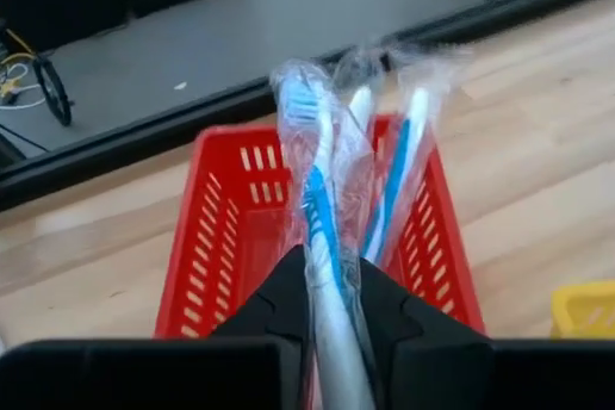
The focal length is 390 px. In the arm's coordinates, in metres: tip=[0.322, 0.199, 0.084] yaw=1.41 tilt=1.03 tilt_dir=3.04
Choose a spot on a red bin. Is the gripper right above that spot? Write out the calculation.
Red bin: pixel (230, 243)
Where the gripper would land: (326, 360)
Gap right in the picture ~ -0.047 m
Gap up in the picture ~ 0.055 m
Picture right, in the arm's axes = (cos(yaw), sin(yaw)) = (cos(1.41), sin(1.41)) = (0.160, 0.987)
Picture up, in the arm's axes = (-sin(yaw), cos(yaw)) = (-0.987, 0.160)
Move = gap right * picture right + gap up * picture up = -0.047 * (0.160, 0.987) + 0.055 * (-0.987, 0.160) = (-0.062, -0.038) m
Goal = tip + move = (0.322, 0.199) + (-0.062, -0.038) = (0.260, 0.161) m
Length of the move = sqrt((-0.062)**2 + (-0.038)**2) = 0.073 m
Lined up (within 0.02 m)? 0.073 >= 0.02, so no
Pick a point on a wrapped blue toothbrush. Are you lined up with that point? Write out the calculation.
Wrapped blue toothbrush: pixel (318, 207)
Where the gripper would land: (326, 360)
Gap right in the picture ~ -0.001 m
Gap up in the picture ~ 0.016 m
Picture right, in the arm's axes = (cos(yaw), sin(yaw)) = (cos(1.41), sin(1.41)) = (0.160, 0.987)
Picture up, in the arm's axes = (-sin(yaw), cos(yaw)) = (-0.987, 0.160)
Move = gap right * picture right + gap up * picture up = -0.001 * (0.160, 0.987) + 0.016 * (-0.987, 0.160) = (-0.016, 0.002) m
Goal = tip + move = (0.322, 0.199) + (-0.016, 0.002) = (0.306, 0.201) m
Length of the move = sqrt((-0.016)**2 + 0.002**2) = 0.016 m
Lined up (within 0.02 m)? 0.016 < 0.02, so yes
